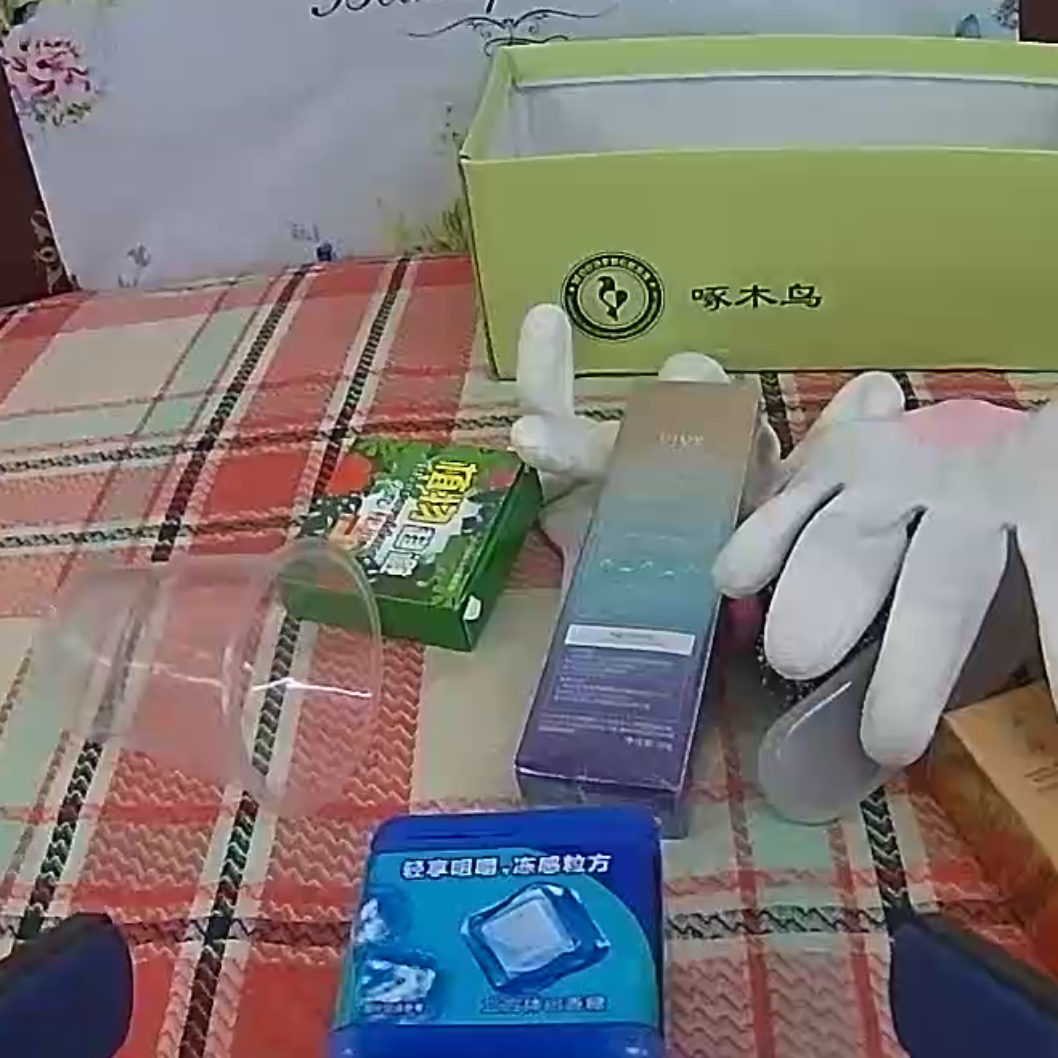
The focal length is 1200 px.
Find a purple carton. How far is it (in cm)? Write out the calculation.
Location: (639, 591)
Opposite edges: (570, 572), (719, 612)
Size in the image = √((719 - 570)² + (612 - 572)²) = 154 px
Physical size ≈ 4.1 cm
Depth = focal length · physical size / size in the image = 1200 · 4.1 / 154 = 31.9 cm
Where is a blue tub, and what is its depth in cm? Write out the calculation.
Location: (503, 1001)
Opposite edges: (336, 1010), (664, 1002)
Size in the image = √((664 - 336)² + (1010 - 1002)²) = 328 px
Physical size ≈ 5.4 cm
Depth = focal length · physical size / size in the image = 1200 · 5.4 / 328 = 19.8 cm
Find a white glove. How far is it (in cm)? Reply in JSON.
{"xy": [976, 543], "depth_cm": 27.5}
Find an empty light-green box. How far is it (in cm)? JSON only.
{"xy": [848, 206], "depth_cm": 37.8}
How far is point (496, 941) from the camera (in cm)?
19.4
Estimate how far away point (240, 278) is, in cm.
55.9
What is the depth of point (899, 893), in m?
0.255
